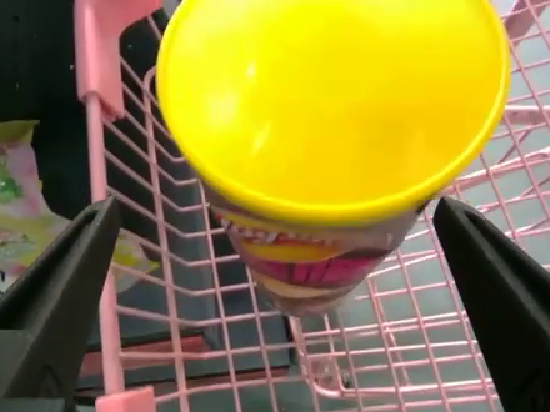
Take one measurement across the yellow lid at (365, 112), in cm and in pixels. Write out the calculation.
Actual span ~ 7.0 cm
Opposite edges: (163, 112), (501, 112)
Span in pixels = 501 - 163 = 338 px
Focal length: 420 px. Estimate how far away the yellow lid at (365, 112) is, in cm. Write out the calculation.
Distance from the camera = focal length * actual span / span in pixels = 420 * 7.0 / 338 = 8.7 cm
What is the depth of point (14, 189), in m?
0.268
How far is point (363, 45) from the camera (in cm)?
9.2
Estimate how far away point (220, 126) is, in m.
0.092
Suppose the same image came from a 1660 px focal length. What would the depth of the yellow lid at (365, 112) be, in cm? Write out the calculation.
Distance from the camera = focal length * actual span / span in pixels = 1660 * 7.0 / 338 = 34.4 cm
